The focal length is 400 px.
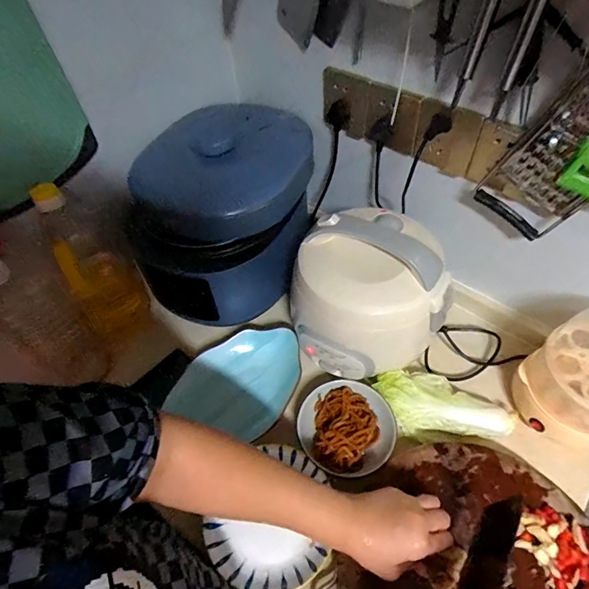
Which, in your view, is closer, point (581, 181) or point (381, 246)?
point (581, 181)

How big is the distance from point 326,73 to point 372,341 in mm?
422

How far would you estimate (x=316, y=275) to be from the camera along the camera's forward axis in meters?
0.566

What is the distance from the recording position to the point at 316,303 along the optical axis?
0.562 meters

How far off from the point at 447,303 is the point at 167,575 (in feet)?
1.477

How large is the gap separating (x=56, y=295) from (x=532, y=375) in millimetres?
722

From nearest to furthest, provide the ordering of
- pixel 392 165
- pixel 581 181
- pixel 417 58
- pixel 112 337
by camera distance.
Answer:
pixel 581 181, pixel 417 58, pixel 392 165, pixel 112 337

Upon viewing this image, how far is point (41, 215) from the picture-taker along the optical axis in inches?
21.93

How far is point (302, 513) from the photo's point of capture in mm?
413

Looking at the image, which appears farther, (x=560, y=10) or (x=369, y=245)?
(x=369, y=245)

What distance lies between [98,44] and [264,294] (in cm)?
40.3

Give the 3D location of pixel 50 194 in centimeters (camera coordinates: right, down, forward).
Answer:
(-33.5, -13.8, 55.1)

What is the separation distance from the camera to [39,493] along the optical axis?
0.250 metres

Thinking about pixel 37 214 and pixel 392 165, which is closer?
pixel 37 214

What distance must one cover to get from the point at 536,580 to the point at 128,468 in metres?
0.469

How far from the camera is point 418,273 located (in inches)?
20.97

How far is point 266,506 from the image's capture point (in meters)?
0.404

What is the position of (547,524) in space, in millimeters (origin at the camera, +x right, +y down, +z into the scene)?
(302, 275, 477)

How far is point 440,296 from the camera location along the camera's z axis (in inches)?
20.98

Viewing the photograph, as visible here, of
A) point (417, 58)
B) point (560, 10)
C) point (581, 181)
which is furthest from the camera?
point (417, 58)

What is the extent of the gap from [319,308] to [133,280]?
31.0 cm

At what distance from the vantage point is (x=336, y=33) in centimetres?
58.6

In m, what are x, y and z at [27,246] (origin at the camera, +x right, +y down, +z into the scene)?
(-0.376, -0.068, 0.563)
